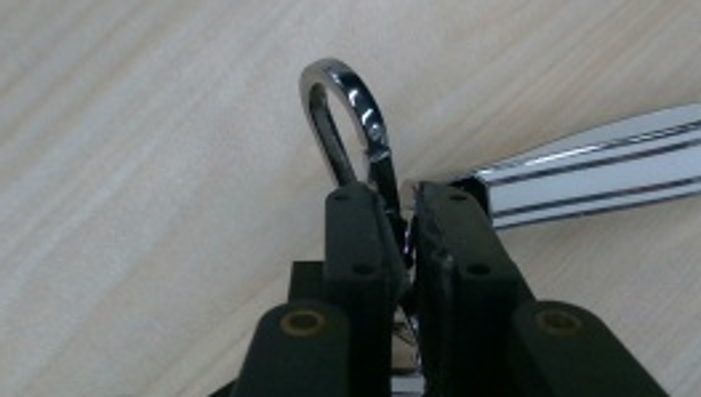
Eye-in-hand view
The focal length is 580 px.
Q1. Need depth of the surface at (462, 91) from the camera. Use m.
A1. Roughly 0.145 m.

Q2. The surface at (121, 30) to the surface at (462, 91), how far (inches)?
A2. Roughly 3.4 in.

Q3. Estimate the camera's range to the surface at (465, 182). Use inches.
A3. Roughly 5.1 in.

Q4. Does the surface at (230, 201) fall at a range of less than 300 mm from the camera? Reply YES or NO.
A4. YES.

